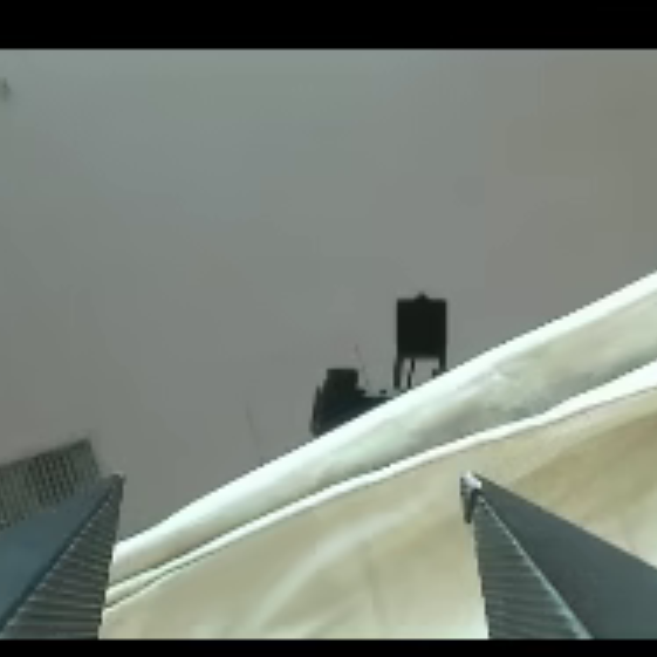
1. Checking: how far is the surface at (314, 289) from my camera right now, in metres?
0.362 m
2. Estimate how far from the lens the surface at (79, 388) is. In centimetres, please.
37.9 cm
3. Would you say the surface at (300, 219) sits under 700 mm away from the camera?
yes
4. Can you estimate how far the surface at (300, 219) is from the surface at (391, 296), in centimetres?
5.1 cm
